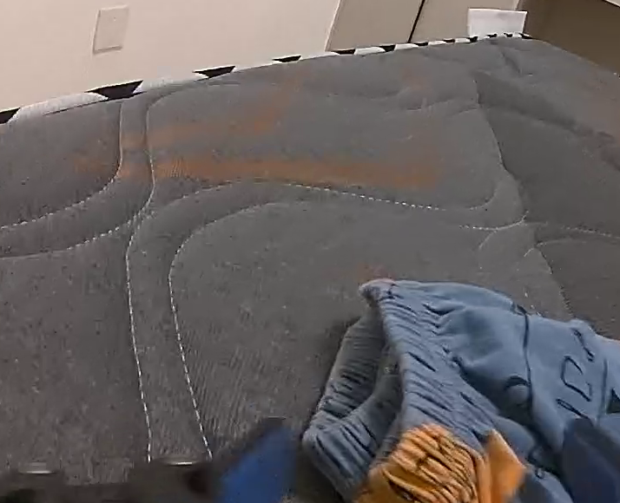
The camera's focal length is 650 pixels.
What's the distance to the grey mattress at (335, 233) from the camera position? A rough figure will do.
Answer: 0.31 m
Camera distance of pixel (528, 291)? A rough figure will do.
Answer: 0.32 m
pixel (244, 17) or pixel (51, 225) nearer to camera
Answer: pixel (51, 225)
